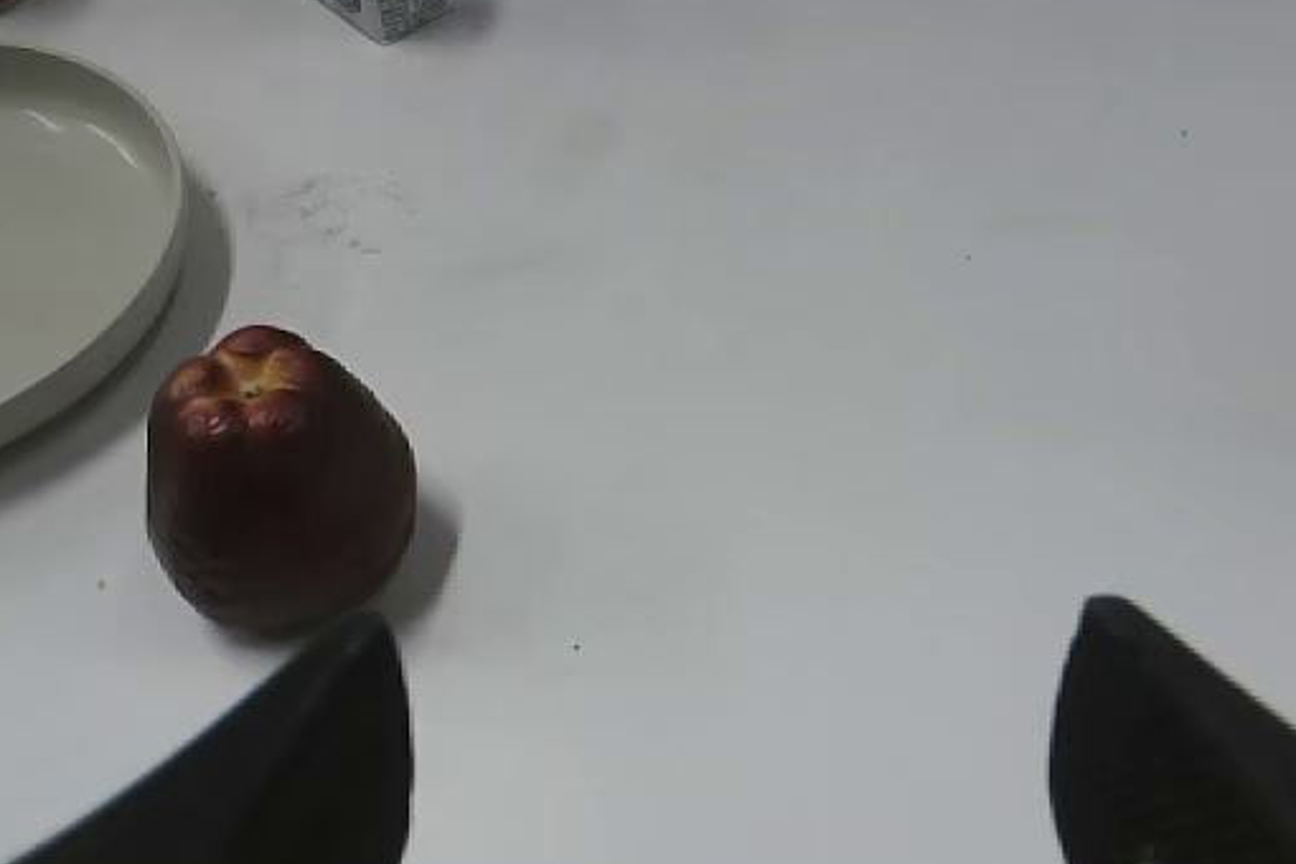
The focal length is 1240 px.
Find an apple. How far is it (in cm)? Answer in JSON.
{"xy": [278, 486], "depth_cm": 31.8}
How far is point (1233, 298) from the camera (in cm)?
42.9
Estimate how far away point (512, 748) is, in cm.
33.3
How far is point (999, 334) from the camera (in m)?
0.421
